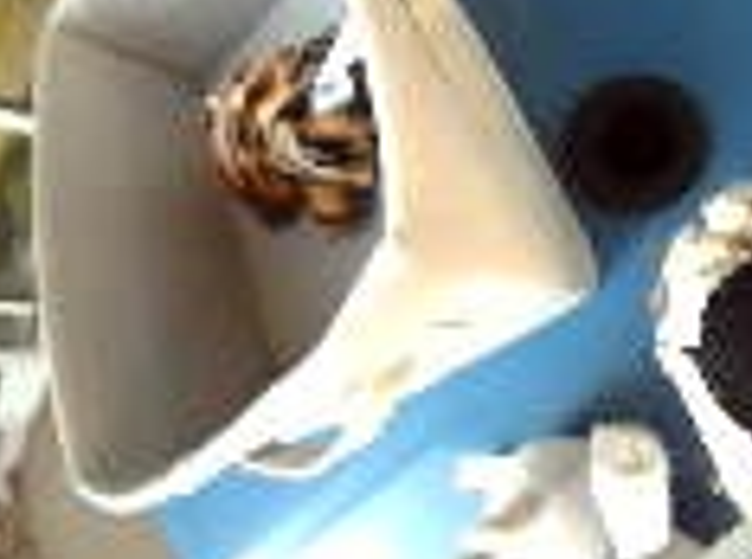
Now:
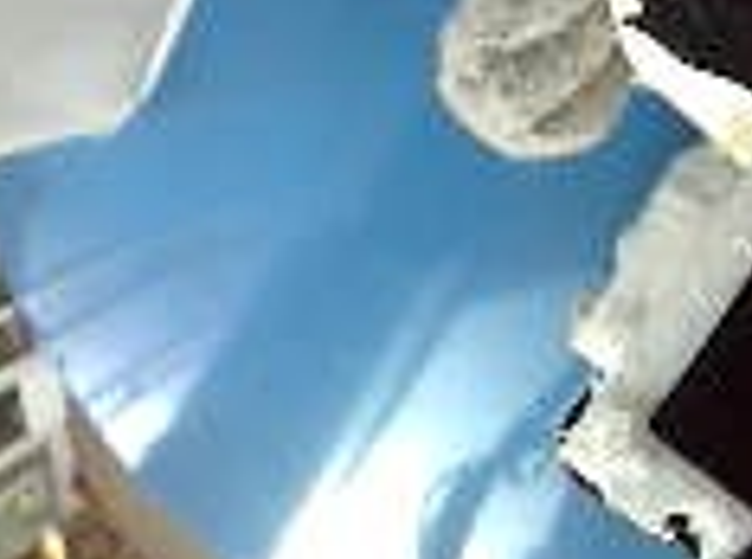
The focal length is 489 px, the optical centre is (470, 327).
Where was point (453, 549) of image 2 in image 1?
out of view
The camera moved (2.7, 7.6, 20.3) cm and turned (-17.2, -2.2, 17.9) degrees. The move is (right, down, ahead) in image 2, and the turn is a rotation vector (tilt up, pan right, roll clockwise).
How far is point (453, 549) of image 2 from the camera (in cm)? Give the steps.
Same point in image 1: out of view, so can't triangulate
Depth by eye ≈ 16.2 cm
